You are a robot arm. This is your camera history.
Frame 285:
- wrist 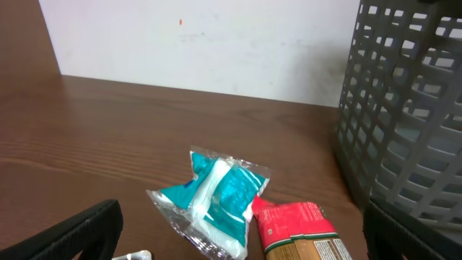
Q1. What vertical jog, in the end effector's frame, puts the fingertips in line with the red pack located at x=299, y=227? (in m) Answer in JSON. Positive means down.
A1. {"down_m": 0.127}

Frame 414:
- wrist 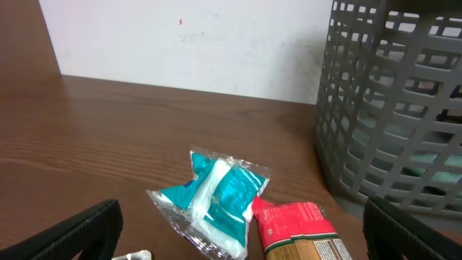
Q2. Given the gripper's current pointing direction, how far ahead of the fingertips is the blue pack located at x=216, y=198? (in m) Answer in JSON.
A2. {"answer_m": 0.121}

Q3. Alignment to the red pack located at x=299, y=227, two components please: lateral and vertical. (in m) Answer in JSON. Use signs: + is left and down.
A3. {"left_m": -0.070, "down_m": 0.127}

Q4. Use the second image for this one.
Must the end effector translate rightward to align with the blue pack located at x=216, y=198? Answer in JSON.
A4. {"answer": false}

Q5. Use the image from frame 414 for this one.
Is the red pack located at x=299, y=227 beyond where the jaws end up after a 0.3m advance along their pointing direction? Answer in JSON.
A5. {"answer": false}

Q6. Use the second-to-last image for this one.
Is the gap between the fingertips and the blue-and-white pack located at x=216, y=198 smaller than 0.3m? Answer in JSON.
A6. {"answer": true}

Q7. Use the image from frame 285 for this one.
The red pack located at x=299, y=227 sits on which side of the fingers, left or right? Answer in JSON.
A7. {"answer": "right"}

